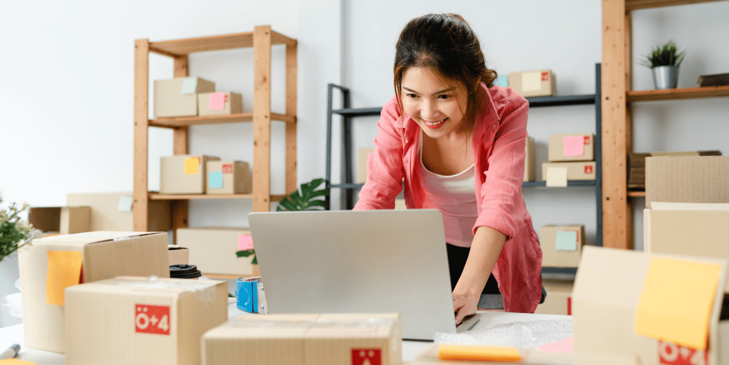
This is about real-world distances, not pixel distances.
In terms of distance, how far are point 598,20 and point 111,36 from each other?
3.02 meters

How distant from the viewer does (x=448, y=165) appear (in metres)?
1.34

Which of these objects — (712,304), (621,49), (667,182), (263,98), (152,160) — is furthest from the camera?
(152,160)

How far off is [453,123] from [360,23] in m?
2.08

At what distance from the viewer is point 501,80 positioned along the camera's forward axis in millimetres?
2535

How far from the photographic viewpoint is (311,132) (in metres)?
3.10

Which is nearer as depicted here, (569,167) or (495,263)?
(495,263)

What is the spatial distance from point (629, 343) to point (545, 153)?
7.48 ft

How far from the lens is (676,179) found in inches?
39.8

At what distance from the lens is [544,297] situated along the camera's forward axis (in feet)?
4.38

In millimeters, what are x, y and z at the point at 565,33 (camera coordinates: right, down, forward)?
(1013, -748, 2684)

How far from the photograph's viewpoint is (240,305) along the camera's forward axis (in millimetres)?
1133

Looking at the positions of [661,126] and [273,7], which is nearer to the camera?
[661,126]

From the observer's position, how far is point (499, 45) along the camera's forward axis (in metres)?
2.79

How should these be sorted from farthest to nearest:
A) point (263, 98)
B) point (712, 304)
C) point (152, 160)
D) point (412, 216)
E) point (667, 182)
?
1. point (152, 160)
2. point (263, 98)
3. point (667, 182)
4. point (412, 216)
5. point (712, 304)

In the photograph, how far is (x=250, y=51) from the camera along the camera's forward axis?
3.26 metres

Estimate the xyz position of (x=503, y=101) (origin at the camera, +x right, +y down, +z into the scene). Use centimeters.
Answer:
(32, -19, 124)

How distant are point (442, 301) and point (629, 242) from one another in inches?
79.5

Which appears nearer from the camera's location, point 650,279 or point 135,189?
point 650,279

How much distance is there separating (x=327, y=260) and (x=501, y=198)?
0.45 meters

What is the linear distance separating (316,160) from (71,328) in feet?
7.72

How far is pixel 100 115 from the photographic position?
3.59 m

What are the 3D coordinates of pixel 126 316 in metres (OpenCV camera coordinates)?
(-0.32, 0.18, 0.72)
